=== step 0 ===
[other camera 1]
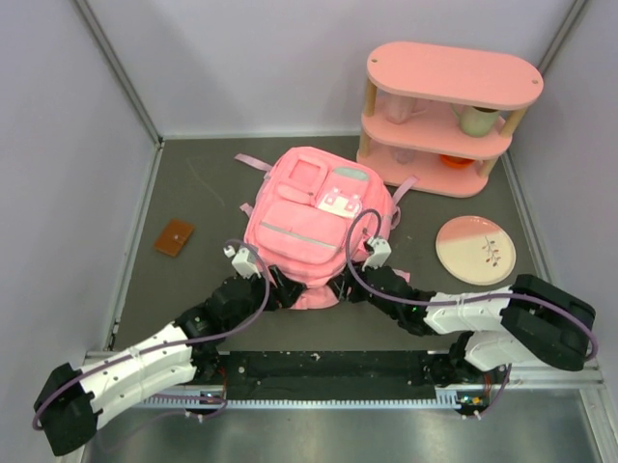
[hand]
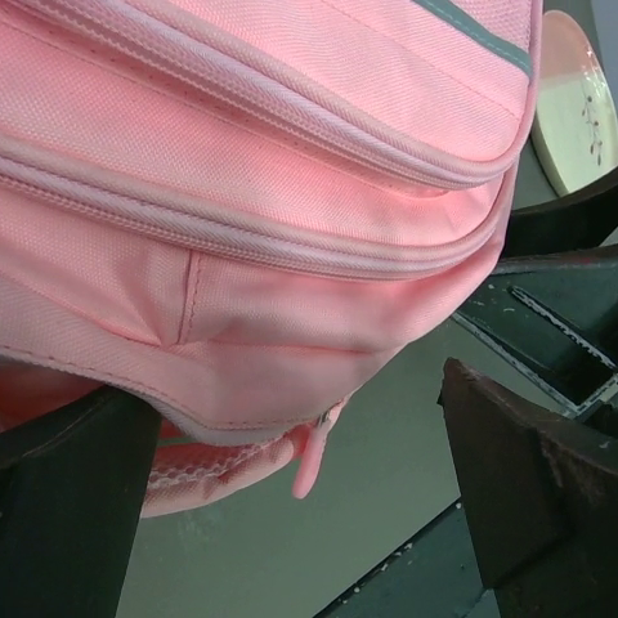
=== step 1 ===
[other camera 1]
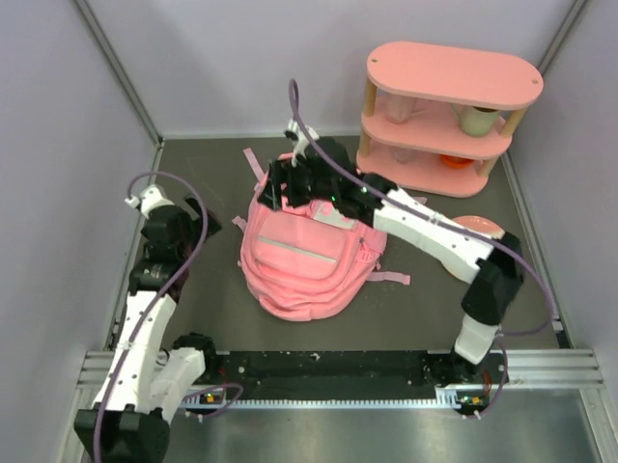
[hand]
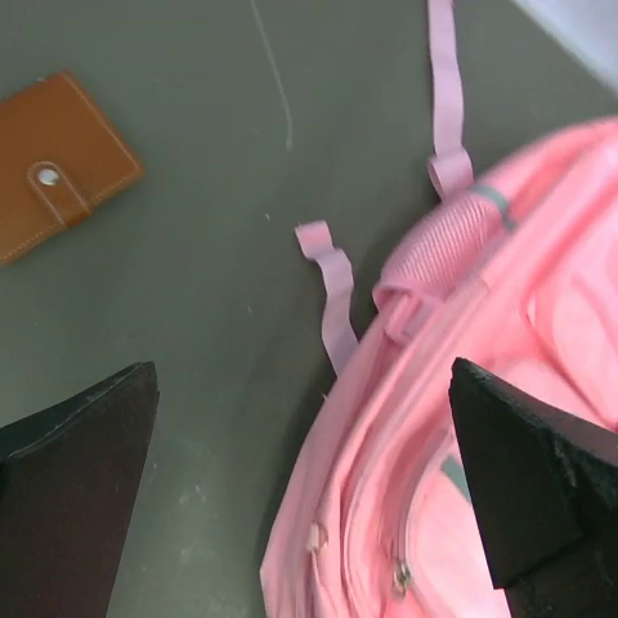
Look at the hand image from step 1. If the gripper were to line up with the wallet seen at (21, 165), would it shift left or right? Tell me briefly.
Pretty sure it's left.
